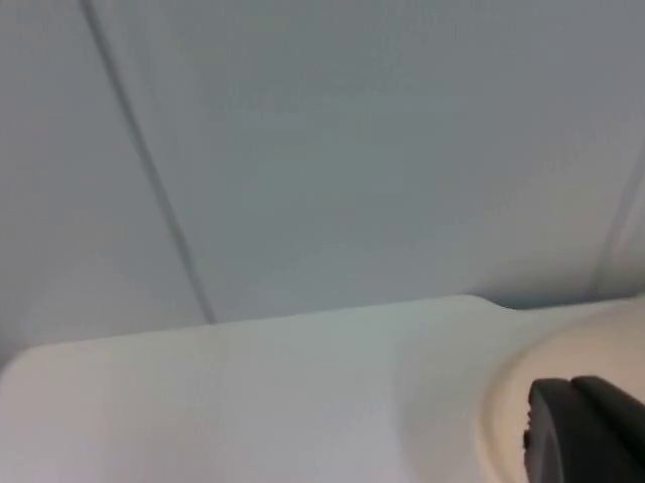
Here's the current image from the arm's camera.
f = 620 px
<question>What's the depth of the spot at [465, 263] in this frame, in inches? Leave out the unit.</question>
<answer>23.9</answer>
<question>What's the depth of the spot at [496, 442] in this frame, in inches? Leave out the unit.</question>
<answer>15.2</answer>
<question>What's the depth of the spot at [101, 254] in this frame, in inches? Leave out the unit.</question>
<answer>21.6</answer>
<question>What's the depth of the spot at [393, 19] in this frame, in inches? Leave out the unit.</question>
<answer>15.9</answer>
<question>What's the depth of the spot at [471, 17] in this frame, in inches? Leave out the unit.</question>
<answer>16.1</answer>
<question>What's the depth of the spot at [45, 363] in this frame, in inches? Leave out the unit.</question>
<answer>24.9</answer>
